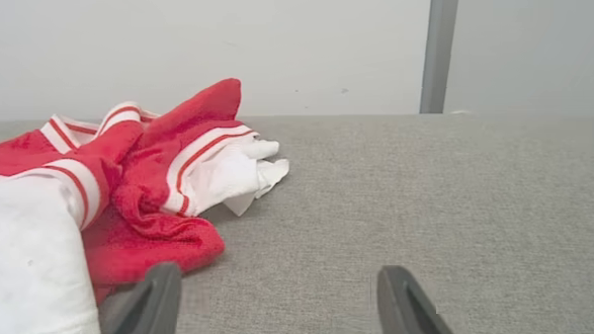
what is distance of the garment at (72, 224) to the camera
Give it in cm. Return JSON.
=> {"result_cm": 22.4}
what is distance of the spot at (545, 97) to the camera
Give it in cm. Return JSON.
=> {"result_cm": 72.3}
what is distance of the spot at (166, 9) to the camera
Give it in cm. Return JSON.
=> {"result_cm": 63.2}
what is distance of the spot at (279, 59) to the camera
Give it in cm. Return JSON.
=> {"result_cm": 66.0}
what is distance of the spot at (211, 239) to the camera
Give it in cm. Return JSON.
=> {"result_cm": 26.4}
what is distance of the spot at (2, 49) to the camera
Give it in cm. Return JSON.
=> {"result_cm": 65.4}
